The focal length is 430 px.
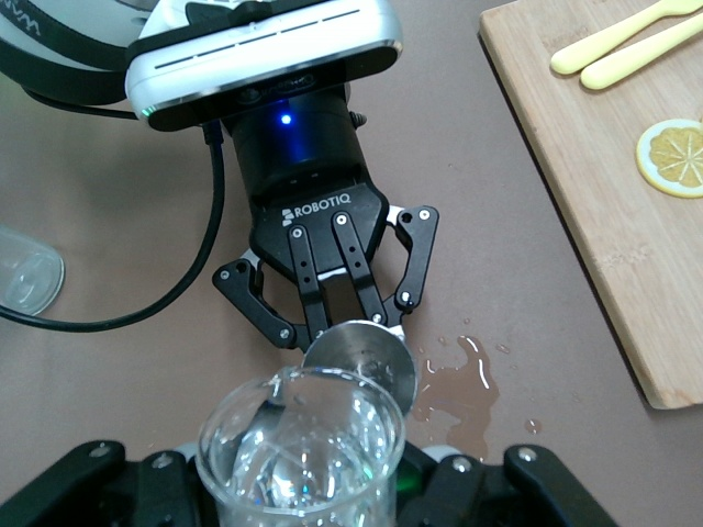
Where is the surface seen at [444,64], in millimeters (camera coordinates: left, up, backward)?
(-80, 179, -376)

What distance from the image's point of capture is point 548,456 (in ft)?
0.345

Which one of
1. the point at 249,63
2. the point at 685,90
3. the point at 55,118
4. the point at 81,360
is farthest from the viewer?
the point at 55,118

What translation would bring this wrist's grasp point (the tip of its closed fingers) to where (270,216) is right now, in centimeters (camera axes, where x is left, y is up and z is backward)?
(3.4, 8.6, -6.3)

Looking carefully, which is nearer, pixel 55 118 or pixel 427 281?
pixel 427 281

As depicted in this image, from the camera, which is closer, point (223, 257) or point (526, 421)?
point (526, 421)

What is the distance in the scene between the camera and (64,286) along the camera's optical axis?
0.375 metres

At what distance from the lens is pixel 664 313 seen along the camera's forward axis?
25.8cm

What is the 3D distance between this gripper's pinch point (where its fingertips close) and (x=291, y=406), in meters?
0.037

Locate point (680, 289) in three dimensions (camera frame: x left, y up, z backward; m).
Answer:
(-0.202, -0.015, -0.261)

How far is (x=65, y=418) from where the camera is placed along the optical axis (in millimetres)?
333

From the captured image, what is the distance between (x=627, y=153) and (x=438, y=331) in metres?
0.183

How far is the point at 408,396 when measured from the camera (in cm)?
18.3

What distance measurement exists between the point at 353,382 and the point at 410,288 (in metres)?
0.090

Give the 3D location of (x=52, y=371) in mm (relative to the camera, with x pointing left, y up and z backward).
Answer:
(251, -88, -349)

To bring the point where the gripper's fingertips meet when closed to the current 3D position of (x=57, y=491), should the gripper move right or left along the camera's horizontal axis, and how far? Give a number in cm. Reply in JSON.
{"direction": "left", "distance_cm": 5.1}

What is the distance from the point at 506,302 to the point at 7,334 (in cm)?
41.9

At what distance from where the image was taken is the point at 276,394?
5.27 inches

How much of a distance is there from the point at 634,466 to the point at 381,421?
0.703 ft

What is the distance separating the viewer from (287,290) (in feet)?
1.091

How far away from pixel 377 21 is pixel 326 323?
0.432 feet

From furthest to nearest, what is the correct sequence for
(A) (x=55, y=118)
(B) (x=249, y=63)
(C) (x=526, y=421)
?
(A) (x=55, y=118) > (C) (x=526, y=421) > (B) (x=249, y=63)

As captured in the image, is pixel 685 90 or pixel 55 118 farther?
pixel 55 118

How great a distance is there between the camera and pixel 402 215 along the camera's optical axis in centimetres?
23.2

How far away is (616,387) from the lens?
0.267 metres

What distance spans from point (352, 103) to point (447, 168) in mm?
110

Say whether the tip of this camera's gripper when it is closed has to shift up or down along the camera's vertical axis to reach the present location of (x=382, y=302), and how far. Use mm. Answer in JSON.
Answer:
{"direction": "up", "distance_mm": 41}
